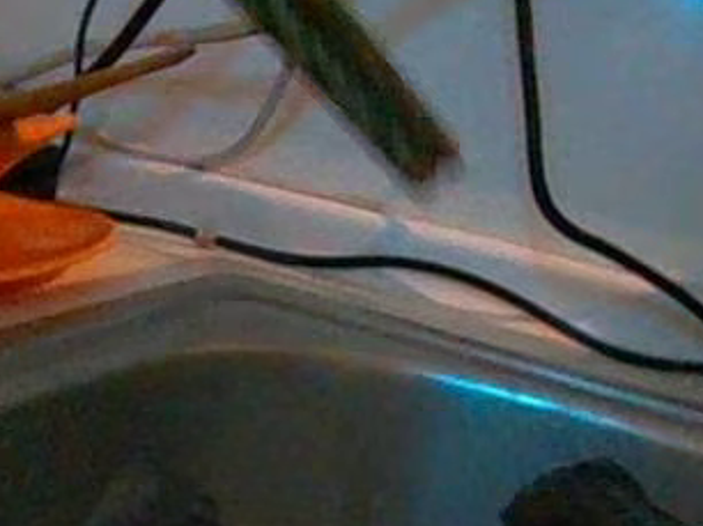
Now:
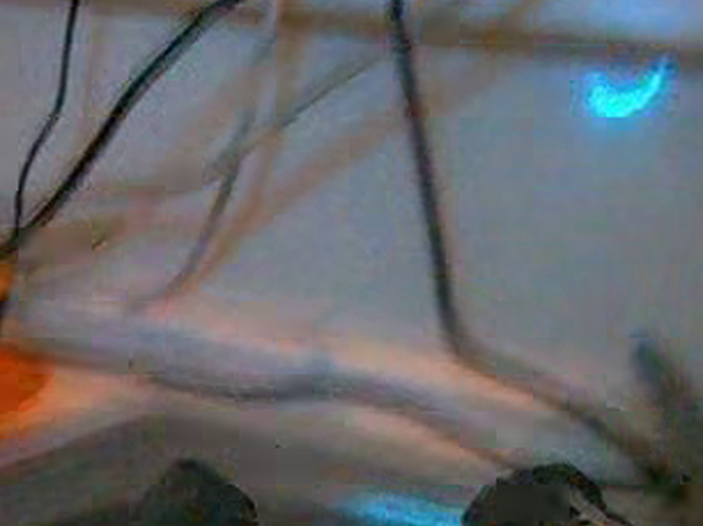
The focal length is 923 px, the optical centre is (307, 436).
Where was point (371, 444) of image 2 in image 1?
[443, 319]
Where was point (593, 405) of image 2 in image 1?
[684, 287]
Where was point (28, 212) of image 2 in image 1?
[91, 52]
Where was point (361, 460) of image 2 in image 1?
[434, 333]
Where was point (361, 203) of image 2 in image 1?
[448, 58]
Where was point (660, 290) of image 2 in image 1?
out of view
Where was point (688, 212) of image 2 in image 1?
out of view
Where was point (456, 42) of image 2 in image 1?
out of view
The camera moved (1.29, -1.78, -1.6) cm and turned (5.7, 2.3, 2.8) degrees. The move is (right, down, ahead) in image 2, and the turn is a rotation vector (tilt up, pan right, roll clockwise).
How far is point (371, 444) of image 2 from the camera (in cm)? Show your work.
In image 1: (443, 319)
Lens distortion: small
With the camera's turn undone = (443, 319) rotated by (-5.7, -2.3, -2.8) degrees = (401, 406)
Parallax in y = 406 − 444 = -38 px
Pixels from centre = 406 − 436 = -30 px
Depth = (focal length × move down − pixels from centre × move ahead) ÷ parallax = (923 × (-1.78) − (-30) × (-1.6)) ÷ (-38) = (-1642.94 − 48) ÷ (-38) = -1690.94 ÷ (-38) = 44.5 cm
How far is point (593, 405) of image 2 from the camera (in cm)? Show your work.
In image 1: (684, 287)
Lens distortion: small
With the camera's turn undone = (684, 287) rotated by (-5.7, -2.3, -2.8) degrees = (632, 365)
Parallax in y = 365 − 405 = -40 px
Pixels from centre = 365 − 436 = -71 px
Depth = (focal length × move down − pixels from centre × move ahead) ÷ parallax = (923 × (-1.78) − (-71) × (-1.6)) ÷ (-40) = (-1642.94 − 113.6) ÷ (-40) = -1756.54 ÷ (-40) = 43.9 cm
